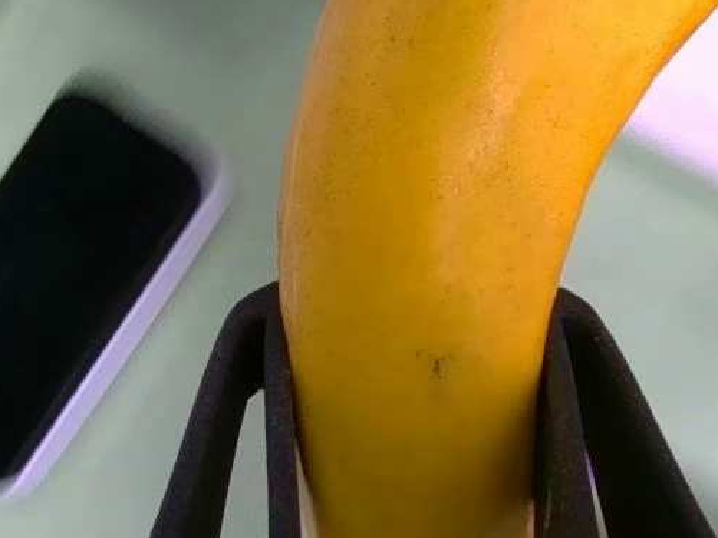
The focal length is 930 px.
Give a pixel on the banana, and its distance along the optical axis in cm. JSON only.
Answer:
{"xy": [455, 190], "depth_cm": 9.6}

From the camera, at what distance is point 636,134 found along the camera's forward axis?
31.8 centimetres

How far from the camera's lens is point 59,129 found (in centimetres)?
29.0

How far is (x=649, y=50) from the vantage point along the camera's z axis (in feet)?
0.326

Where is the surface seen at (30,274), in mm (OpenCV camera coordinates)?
(-101, 2, 282)

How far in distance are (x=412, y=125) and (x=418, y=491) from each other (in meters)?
0.041

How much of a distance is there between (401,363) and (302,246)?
0.017 meters

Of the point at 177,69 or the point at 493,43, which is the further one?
the point at 177,69

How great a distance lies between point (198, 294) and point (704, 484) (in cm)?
17.7

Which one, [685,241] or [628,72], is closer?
[628,72]

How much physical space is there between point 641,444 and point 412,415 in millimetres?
24

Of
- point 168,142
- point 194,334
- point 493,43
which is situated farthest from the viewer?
point 194,334

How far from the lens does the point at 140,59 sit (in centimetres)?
32.6

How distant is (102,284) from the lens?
0.925 ft

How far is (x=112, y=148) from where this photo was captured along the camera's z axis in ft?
0.947

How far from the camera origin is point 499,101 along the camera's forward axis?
94 mm

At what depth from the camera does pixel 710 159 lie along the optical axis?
1.061ft

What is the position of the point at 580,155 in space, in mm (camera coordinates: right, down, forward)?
(23, -12, 100)
